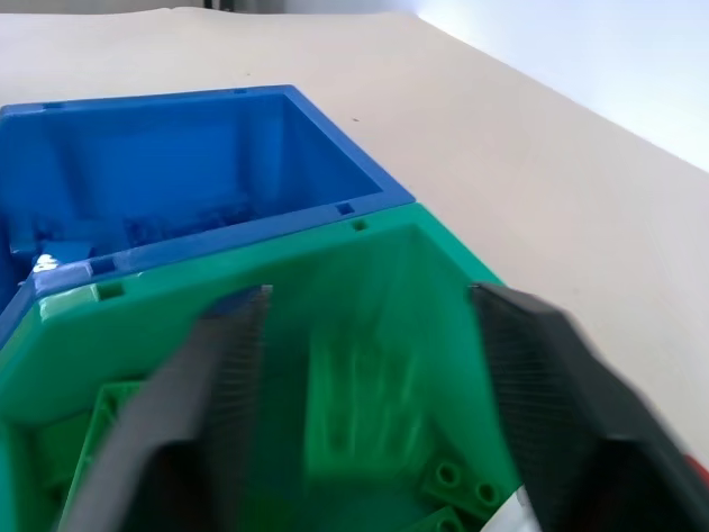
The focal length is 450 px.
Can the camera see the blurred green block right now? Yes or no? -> yes
